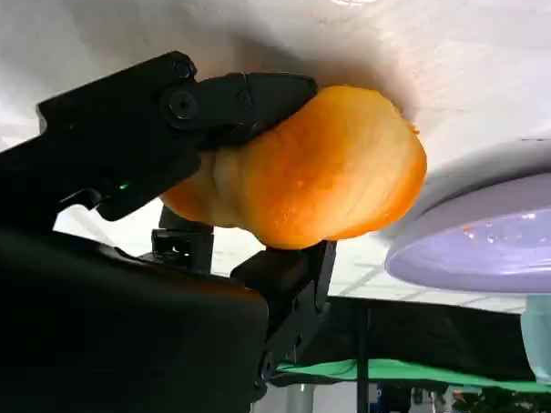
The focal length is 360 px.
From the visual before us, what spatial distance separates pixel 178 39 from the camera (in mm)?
108

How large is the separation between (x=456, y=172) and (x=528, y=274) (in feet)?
0.58

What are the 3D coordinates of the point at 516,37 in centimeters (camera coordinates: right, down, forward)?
(6.9, -4.8, 10.1)

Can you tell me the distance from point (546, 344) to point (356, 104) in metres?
0.42

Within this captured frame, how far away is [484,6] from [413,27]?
18mm

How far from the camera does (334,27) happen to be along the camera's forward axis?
0.10 meters

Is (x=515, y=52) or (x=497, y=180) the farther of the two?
(x=497, y=180)

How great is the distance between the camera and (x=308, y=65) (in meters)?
0.12

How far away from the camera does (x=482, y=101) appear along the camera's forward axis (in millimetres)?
125

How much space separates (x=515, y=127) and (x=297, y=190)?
104mm

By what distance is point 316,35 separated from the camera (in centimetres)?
10.4

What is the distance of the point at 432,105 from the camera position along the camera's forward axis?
0.424 feet

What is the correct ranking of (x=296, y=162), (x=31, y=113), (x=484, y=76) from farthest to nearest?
(x=31, y=113) → (x=484, y=76) → (x=296, y=162)

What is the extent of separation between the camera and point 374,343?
0.74 m

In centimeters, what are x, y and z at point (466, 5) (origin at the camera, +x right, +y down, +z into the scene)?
(5.0, -5.3, 9.3)

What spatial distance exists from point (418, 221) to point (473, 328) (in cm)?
72.6

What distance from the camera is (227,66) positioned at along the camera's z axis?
117 mm

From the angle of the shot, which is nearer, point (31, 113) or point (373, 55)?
point (373, 55)

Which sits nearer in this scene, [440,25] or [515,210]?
[440,25]

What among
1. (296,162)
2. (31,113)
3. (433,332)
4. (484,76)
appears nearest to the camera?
(296,162)

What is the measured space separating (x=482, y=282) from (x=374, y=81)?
24.7cm

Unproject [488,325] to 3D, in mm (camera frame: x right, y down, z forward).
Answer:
(470, 263, 780)

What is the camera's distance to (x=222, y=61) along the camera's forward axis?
0.12m
